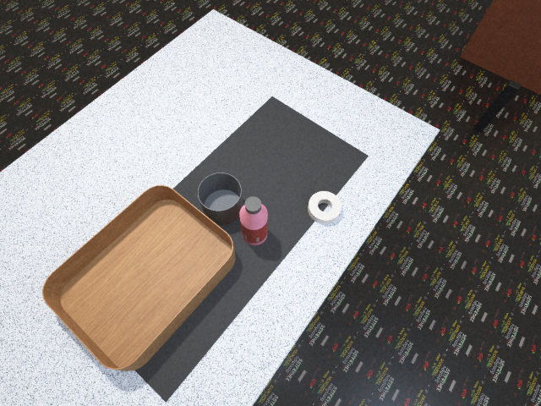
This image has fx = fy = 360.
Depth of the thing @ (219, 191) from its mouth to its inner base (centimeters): 6.9 cm
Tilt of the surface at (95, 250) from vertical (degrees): 1°
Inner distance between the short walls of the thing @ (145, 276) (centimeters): 30.3 cm
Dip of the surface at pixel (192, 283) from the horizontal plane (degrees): 0°
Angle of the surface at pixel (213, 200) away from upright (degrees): 89°
